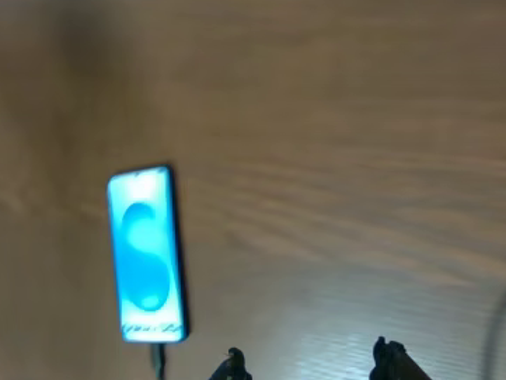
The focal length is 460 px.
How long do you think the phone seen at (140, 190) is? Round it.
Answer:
It's 16 centimeters long.
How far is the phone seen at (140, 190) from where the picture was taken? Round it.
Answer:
41 centimeters.
